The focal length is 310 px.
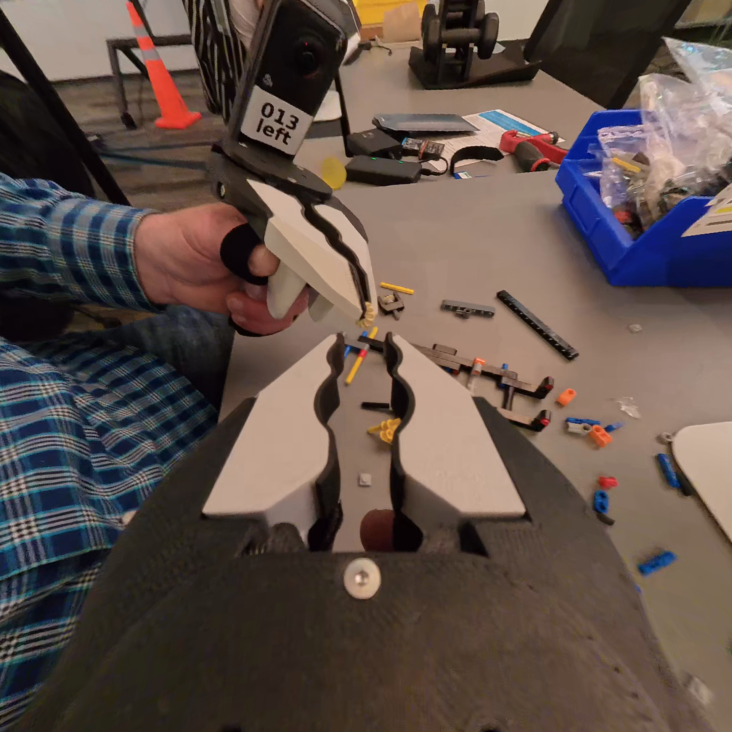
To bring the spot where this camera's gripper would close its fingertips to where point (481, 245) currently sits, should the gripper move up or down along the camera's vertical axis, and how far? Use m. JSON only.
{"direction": "up", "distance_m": 0.142}

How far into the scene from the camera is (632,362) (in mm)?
284

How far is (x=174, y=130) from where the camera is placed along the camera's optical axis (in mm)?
2666

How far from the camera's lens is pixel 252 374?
29.6 centimetres

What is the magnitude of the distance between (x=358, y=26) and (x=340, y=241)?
3.415ft

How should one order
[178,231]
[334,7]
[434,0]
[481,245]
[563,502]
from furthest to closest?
1. [434,0]
2. [481,245]
3. [178,231]
4. [334,7]
5. [563,502]

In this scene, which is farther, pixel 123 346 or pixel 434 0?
pixel 434 0

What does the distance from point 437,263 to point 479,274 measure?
52 millimetres

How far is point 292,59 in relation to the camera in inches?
6.78

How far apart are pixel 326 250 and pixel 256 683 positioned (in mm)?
142

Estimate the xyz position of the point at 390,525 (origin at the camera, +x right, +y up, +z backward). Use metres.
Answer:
(0.017, -0.109, -0.211)

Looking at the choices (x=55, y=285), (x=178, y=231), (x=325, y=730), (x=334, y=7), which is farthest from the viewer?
(x=55, y=285)

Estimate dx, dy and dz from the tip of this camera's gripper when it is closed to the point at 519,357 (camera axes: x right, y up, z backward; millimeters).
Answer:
(146, -7, -141)

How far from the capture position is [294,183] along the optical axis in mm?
190

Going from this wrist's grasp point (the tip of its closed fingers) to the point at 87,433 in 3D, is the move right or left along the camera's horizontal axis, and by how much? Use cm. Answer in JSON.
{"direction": "left", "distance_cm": 17.0}

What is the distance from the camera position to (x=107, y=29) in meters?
3.294

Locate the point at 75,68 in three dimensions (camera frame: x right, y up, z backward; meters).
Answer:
(-3.316, 3.403, -3.507)

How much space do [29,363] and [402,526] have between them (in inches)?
9.95

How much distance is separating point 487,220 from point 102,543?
503 mm

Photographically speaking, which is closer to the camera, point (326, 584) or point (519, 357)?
point (326, 584)

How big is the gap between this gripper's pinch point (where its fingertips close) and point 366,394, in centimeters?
13.2

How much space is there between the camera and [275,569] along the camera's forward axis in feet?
0.165

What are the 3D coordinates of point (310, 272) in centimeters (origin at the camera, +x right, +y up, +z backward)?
(-2.6, 4.4, -14.4)

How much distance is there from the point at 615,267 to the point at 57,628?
48.1 cm

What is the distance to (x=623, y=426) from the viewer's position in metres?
0.249

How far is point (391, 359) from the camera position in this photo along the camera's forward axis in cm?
12.7

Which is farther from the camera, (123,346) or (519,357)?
(123,346)
